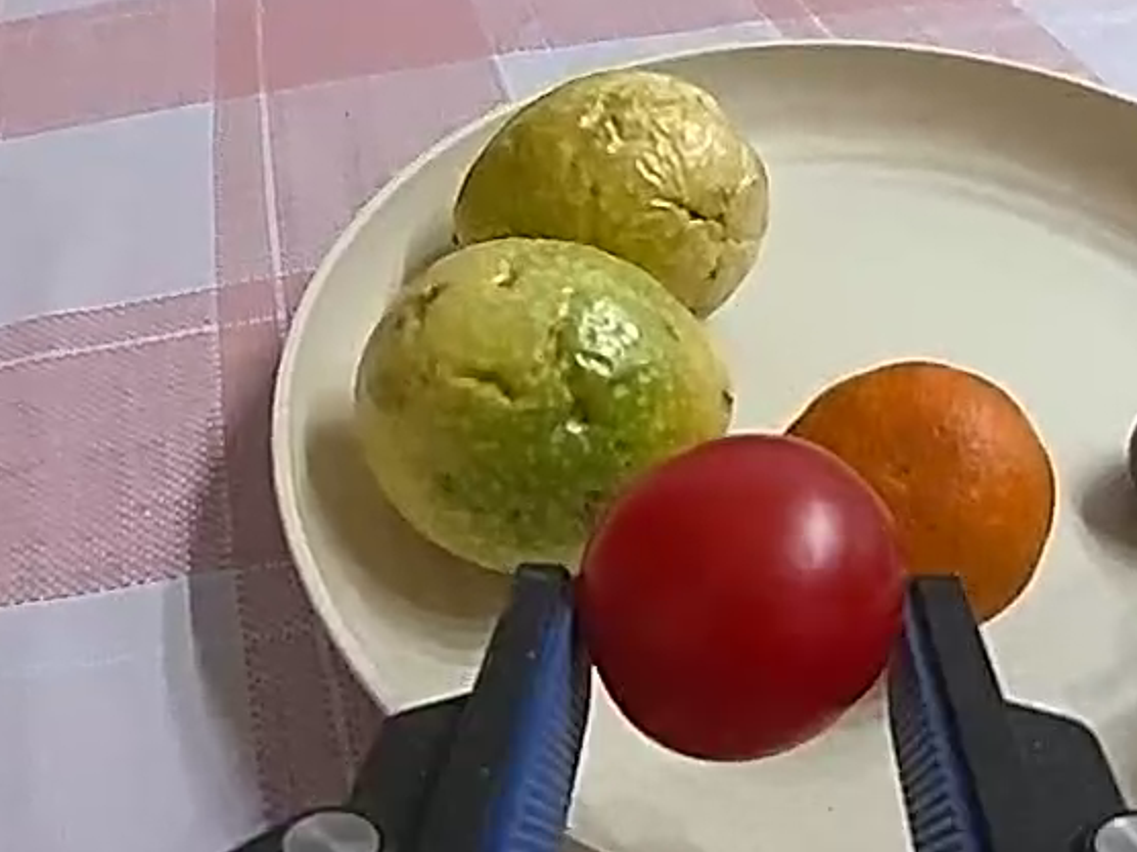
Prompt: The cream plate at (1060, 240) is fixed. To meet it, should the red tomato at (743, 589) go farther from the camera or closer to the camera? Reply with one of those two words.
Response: farther

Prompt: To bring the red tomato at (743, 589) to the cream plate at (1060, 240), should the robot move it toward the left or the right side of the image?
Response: right

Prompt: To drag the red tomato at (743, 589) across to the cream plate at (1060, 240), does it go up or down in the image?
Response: up

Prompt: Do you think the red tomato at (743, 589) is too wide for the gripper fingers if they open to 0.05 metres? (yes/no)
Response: no

